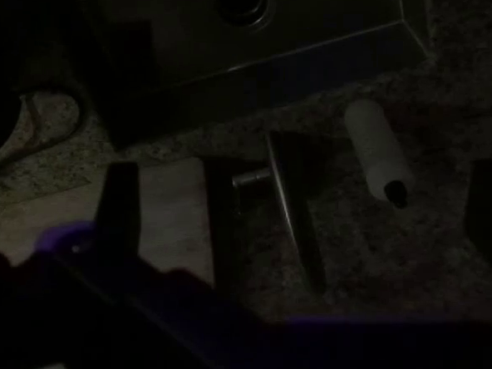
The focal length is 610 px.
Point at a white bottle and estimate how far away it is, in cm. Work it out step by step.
Pixel: (375, 144)
Edges: (358, 162), (400, 145)
Span in pixels = √((400 − 358)² + (162 − 145)²) = 45 px
Real span ≈ 6.5 cm
Depth = focal length × real span / span in pixels = 610 × 6.5 / 45 = 88.1 cm
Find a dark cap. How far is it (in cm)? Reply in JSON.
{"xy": [395, 192], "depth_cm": 84.7}
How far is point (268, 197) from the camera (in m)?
0.998
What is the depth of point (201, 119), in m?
1.037
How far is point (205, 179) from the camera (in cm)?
99.6
